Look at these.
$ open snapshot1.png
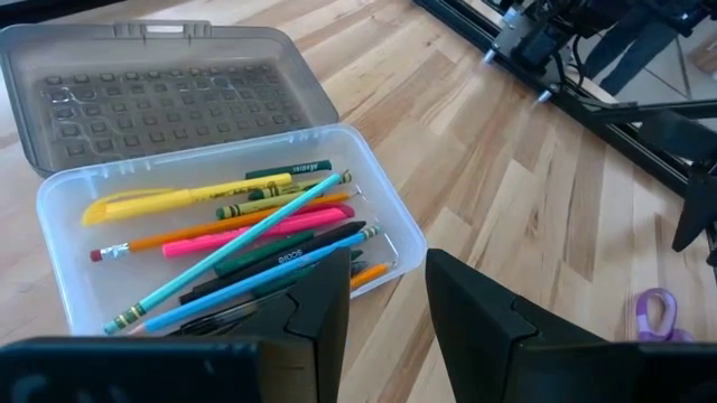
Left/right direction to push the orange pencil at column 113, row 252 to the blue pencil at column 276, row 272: right.
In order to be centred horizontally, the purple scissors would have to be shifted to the left.
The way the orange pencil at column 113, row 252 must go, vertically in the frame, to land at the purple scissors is down.
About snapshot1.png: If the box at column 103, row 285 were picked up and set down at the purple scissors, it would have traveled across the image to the right.
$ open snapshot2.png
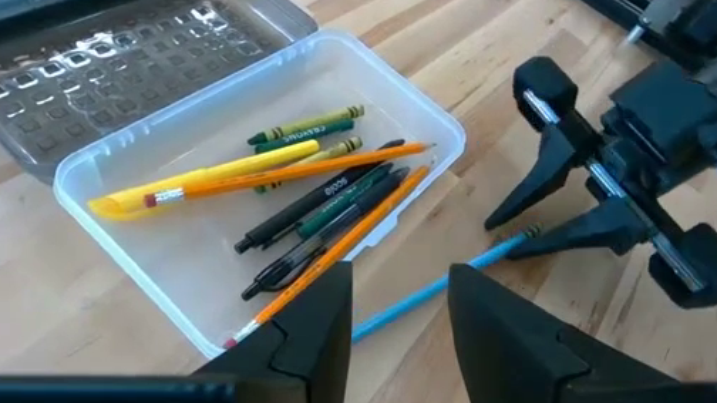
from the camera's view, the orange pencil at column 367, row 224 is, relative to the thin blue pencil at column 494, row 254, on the left.
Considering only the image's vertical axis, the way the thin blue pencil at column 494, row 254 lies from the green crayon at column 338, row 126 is down.
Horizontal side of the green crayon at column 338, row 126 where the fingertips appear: right
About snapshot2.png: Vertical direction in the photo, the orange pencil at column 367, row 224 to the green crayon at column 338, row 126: up.
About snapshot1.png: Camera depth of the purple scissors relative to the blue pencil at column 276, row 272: farther.
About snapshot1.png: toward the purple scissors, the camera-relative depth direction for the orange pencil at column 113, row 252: farther
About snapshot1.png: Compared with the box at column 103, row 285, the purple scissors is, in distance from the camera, farther.
